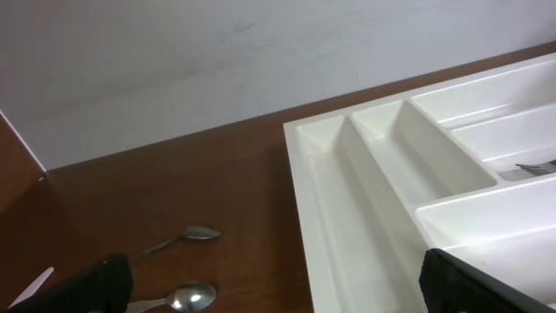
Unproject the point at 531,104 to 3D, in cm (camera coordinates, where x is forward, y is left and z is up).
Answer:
(41.9, -35.1, 7.1)

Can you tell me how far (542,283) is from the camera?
0.23 meters

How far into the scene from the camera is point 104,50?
1.762ft

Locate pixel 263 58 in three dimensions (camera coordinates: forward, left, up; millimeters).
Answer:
(559, 26, 178)

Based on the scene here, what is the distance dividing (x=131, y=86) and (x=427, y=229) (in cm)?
54.0

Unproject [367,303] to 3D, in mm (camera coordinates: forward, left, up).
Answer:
(253, -74, -122)

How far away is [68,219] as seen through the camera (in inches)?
18.41

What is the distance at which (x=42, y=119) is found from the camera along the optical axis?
59.5cm

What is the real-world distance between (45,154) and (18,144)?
0.05 meters

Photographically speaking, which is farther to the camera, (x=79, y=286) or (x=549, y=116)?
(x=549, y=116)

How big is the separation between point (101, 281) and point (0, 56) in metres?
0.67

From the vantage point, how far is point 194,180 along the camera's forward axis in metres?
0.47

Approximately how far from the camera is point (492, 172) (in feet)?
0.89

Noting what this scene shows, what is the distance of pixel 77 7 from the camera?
19.81 inches

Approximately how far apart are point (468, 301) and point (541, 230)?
262 mm

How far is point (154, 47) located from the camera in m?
0.54

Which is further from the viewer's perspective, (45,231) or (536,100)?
(45,231)

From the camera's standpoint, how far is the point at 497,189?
250 millimetres

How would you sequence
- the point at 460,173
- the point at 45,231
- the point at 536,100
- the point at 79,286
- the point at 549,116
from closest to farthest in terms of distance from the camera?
1. the point at 79,286
2. the point at 460,173
3. the point at 549,116
4. the point at 536,100
5. the point at 45,231

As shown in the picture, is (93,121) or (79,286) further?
(93,121)

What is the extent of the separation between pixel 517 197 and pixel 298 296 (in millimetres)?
200

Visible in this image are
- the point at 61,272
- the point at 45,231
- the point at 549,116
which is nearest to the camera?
the point at 549,116

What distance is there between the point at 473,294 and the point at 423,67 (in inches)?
23.62
